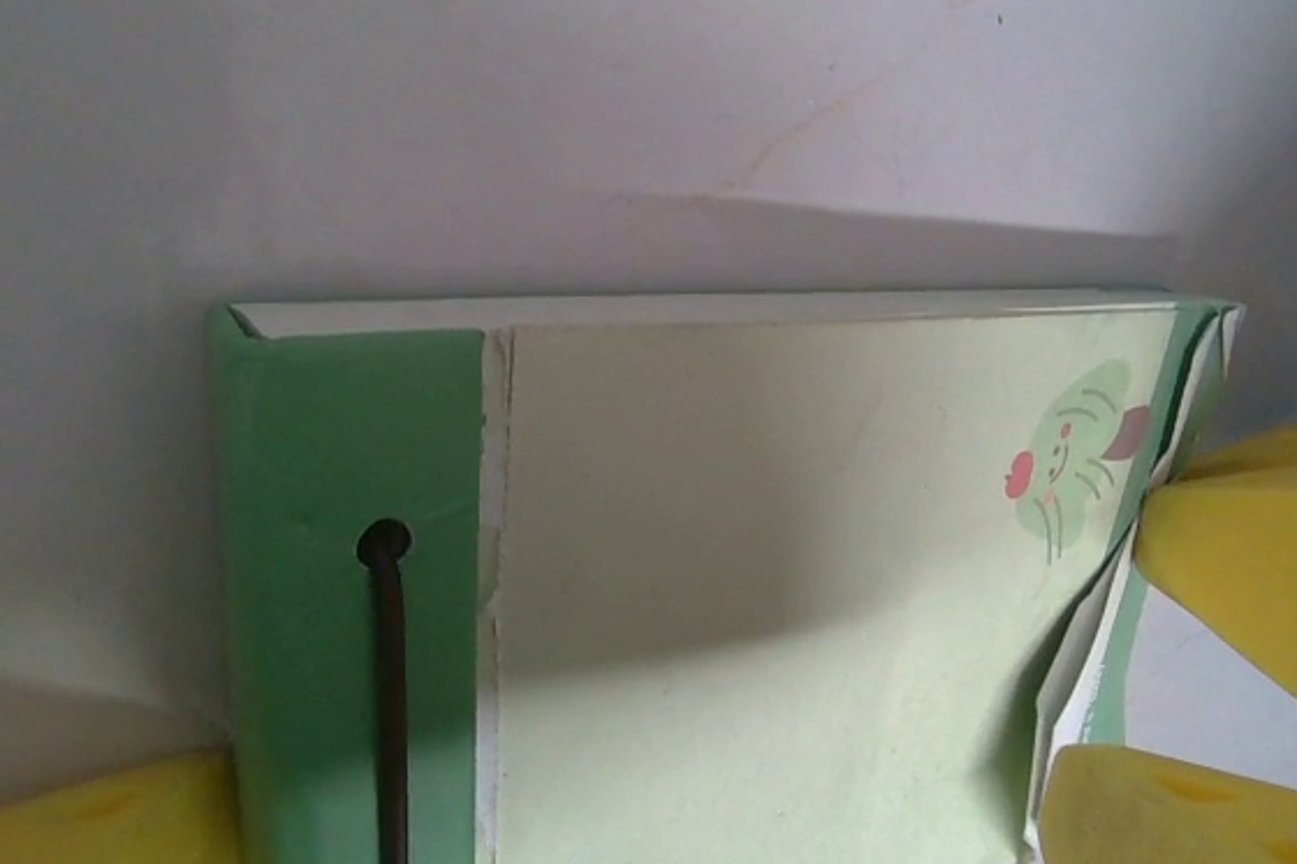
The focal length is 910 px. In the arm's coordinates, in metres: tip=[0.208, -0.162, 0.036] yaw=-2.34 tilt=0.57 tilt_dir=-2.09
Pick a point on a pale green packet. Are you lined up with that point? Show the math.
Pale green packet: pixel (767, 645)
Going straight down, the gripper lands at: (619, 763)
Error right in the image ≈ 0.020 m
Error up in the image ≈ 0.008 m
Image right, in the arm's axes = (cos(yaw), sin(yaw)) = (cos(-2.34), sin(-2.34)) = (-0.696, -0.718)
Image up, in the arm's axes = (-sin(yaw), cos(yaw)) = (0.718, -0.696)
Move = error right × image right + error up × image up = 0.020 × (-0.696, -0.718) + 0.008 × (0.718, -0.696) = (-0.008, -0.020) m
Goal = tip + move = (0.208, -0.162) + (-0.008, -0.020) = (0.200, -0.182) m
Distance to move = √((-0.008)² + (-0.020)²) = 0.022 m
Lined up (within 0.02 m)? 0.022 ≥ 0.02, so no
